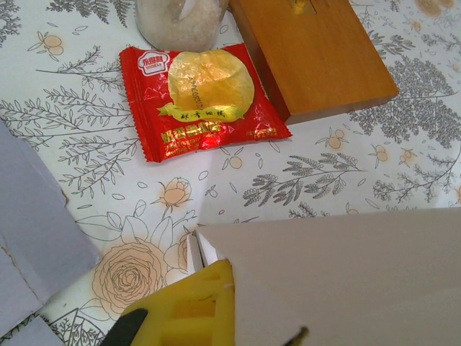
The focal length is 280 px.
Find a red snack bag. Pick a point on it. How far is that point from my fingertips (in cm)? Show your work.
Where the fingertips would meet: pixel (238, 276), depth ≈ 9.4 cm
Red snack bag: pixel (194, 101), depth ≈ 19.0 cm
Ahead = object depth - fingertip depth = 19.0 - 9.4 = 9.6 cm
Right of the fingertips ≈ -2.8 cm
Down from the fingertips ≈ -8.3 cm
Straight-line distance = sqrt(ahead^2 + right^2 + down^2) = sqrt(9.6^2 + (-2.8)^2 + (-8.3)^2) = 13.0 cm
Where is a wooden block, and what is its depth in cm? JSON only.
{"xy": [320, 68], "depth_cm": 23.1}
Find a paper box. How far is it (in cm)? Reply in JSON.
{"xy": [47, 252], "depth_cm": 14.0}
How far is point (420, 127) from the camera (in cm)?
26.9
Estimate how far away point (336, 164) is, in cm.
22.4
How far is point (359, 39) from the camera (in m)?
0.258
